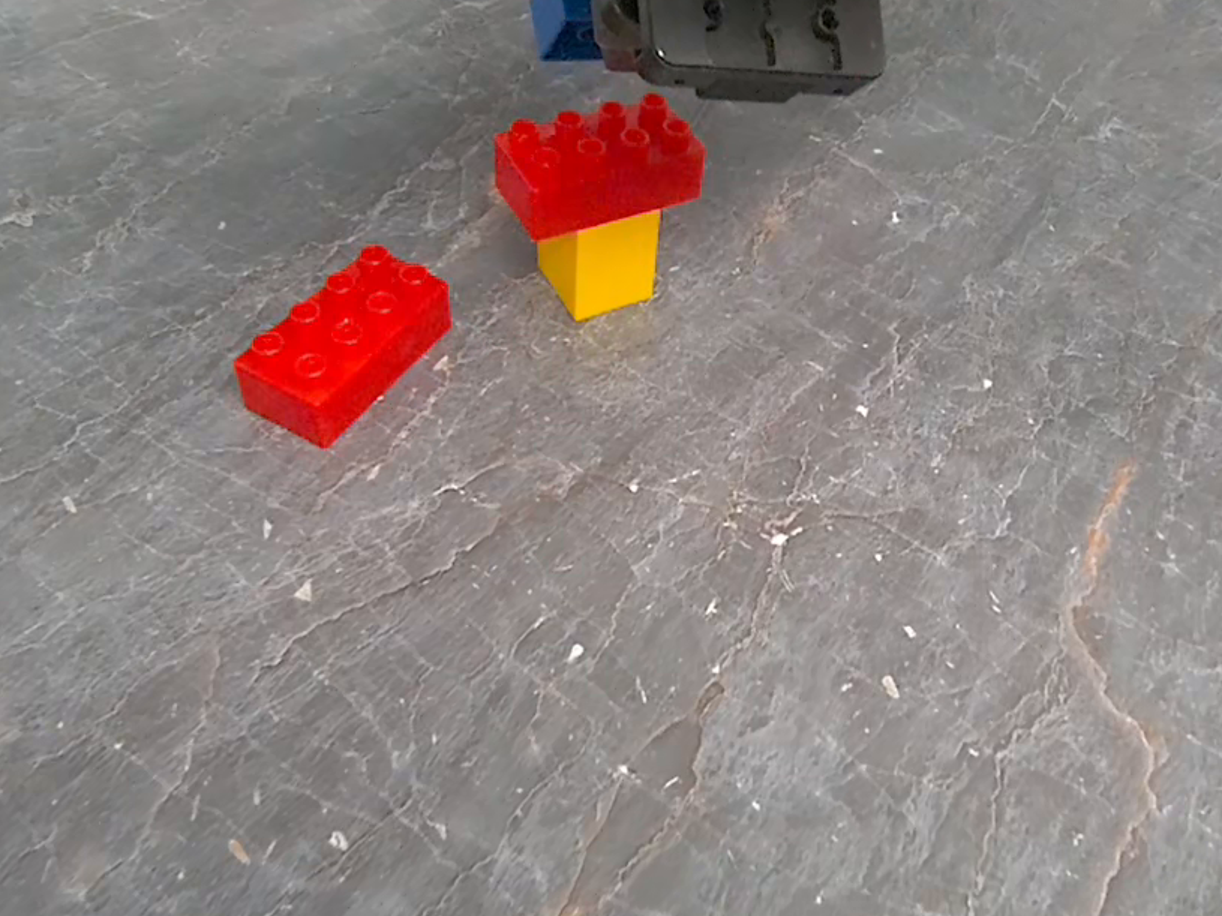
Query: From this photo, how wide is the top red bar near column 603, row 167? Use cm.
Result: approximately 3.6 centimeters
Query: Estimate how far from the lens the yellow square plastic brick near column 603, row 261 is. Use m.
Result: approximately 0.348 meters
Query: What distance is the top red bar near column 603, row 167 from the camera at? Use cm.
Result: approximately 32.5 centimeters
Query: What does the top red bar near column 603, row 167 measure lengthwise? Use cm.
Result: approximately 6.7 centimeters
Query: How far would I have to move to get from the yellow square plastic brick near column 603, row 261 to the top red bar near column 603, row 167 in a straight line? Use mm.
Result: approximately 34 millimeters
